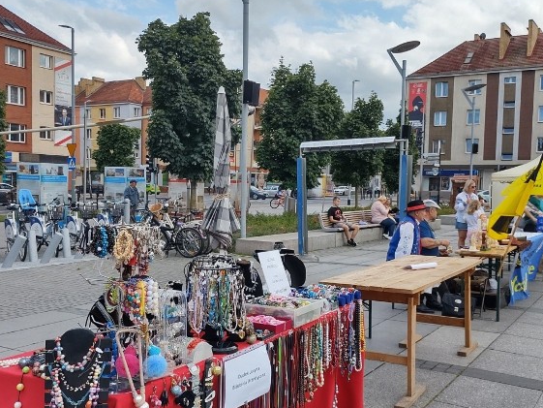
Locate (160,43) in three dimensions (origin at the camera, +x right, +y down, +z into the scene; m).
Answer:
(-4.27, -6.14, 23.42)

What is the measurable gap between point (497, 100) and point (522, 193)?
46.5 m

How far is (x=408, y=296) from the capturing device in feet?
14.9

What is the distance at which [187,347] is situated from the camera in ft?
8.57

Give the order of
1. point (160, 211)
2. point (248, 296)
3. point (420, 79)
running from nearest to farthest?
1. point (248, 296)
2. point (160, 211)
3. point (420, 79)

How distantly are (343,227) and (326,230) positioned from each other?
604 mm

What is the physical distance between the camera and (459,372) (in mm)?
5438

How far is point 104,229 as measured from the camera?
11.4 feet

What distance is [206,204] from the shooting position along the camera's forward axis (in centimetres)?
4152

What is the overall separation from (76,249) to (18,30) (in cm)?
3749

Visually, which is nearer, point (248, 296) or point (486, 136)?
point (248, 296)

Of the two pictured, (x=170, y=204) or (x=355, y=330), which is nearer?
(x=355, y=330)

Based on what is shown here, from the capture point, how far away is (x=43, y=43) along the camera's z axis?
45.8 m

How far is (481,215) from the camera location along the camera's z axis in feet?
30.1

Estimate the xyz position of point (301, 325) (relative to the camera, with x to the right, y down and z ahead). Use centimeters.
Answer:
(16, 67, 334)

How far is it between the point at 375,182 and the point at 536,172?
22.7 m

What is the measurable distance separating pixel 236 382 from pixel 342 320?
1261 mm

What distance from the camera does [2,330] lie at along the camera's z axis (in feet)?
21.6

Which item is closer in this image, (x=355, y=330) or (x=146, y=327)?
(x=146, y=327)

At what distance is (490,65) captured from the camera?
5169cm

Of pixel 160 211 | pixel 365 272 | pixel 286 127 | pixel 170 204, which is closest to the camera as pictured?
pixel 365 272

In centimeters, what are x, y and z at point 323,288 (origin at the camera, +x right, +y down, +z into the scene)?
(35, 56, 405)

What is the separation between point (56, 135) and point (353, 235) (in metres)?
32.6
